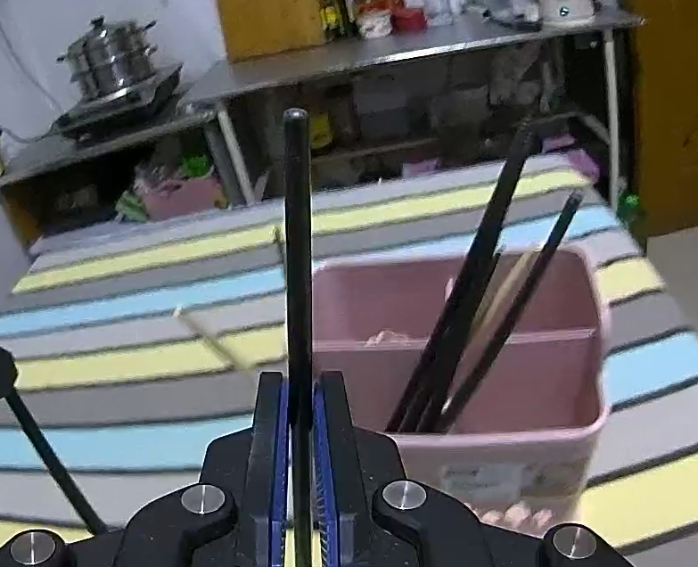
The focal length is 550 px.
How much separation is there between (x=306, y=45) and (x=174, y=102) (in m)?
0.43

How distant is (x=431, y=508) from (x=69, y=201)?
1714 mm

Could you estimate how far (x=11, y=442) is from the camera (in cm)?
42.6

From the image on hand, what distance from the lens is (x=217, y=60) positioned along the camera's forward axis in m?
1.64

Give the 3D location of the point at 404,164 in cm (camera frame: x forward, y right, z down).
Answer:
(166.4, 17.3, -36.4)

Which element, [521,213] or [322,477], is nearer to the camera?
[322,477]

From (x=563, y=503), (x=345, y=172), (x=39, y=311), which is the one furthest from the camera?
(x=345, y=172)

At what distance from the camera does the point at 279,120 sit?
1583mm

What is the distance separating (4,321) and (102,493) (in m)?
0.37

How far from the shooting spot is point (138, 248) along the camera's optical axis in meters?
0.70

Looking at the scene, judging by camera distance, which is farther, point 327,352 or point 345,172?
point 345,172

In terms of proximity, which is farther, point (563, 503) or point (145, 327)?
point (145, 327)

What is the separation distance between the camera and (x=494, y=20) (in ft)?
4.45

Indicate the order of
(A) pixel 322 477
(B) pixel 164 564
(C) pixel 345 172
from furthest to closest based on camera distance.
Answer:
(C) pixel 345 172
(A) pixel 322 477
(B) pixel 164 564

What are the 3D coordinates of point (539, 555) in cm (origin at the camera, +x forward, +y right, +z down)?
(7.0, 2.9, 4.0)

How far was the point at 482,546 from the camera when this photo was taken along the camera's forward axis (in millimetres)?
69

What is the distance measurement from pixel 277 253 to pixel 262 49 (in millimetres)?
1193

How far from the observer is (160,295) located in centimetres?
58.4

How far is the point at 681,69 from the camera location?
4.213 ft

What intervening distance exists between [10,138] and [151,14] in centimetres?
60.8

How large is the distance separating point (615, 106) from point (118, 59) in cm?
135.3

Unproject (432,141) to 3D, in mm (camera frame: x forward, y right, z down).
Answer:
(1590, 254, -419)

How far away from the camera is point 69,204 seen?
5.006 feet
